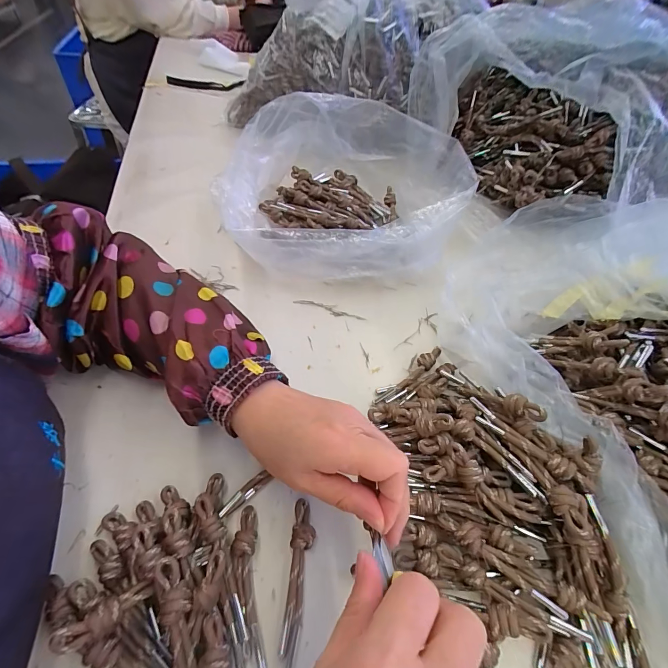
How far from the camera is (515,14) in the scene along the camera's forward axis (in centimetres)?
38.4

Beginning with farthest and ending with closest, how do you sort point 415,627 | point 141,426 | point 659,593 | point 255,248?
1. point 255,248
2. point 141,426
3. point 659,593
4. point 415,627

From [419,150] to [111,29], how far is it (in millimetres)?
1398

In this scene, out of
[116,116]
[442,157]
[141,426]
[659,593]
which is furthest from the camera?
[116,116]

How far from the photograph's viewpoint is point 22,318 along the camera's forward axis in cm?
22.5

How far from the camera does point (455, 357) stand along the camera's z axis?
0.343 metres

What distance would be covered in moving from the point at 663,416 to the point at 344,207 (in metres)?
0.371

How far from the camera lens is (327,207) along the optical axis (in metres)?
0.458

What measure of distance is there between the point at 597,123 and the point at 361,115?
0.332 m

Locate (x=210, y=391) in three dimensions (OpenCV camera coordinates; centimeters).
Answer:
(-8.5, 4.0, 24.1)

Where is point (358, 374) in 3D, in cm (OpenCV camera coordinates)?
(2.3, 4.0, 34.5)

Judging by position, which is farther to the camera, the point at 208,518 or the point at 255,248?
the point at 255,248

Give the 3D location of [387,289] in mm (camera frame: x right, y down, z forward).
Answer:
(63, -51, 428)

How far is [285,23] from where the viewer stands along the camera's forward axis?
611 mm

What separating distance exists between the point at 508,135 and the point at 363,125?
0.857 ft

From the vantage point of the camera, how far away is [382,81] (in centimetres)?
57.5

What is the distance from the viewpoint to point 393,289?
429mm

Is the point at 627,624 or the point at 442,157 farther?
the point at 442,157

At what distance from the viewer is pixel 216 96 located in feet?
2.698

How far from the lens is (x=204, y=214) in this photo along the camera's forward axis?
492mm

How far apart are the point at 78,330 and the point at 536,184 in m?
0.569

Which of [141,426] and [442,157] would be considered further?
[442,157]

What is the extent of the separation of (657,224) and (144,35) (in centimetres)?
154.3
